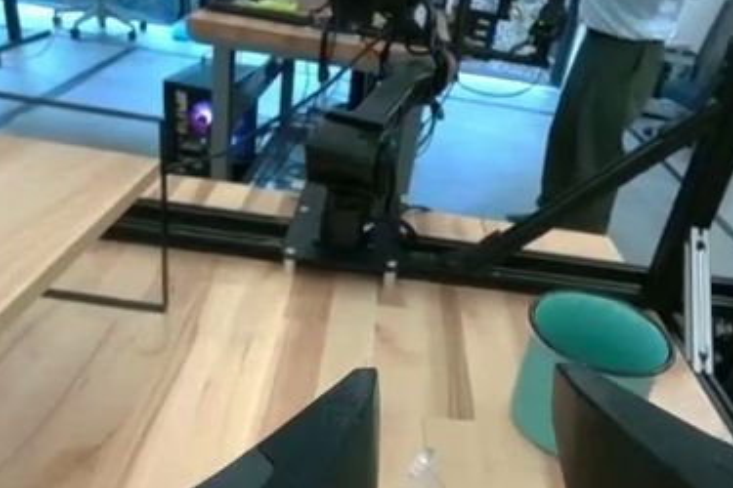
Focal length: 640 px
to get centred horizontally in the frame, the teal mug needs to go left.
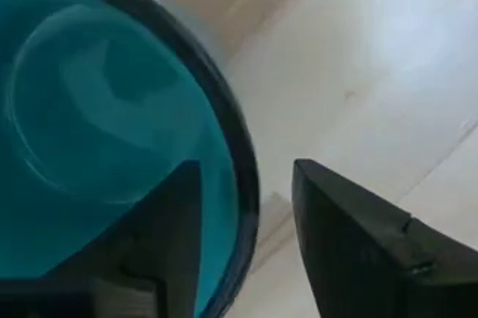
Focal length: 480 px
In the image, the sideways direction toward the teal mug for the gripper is left.
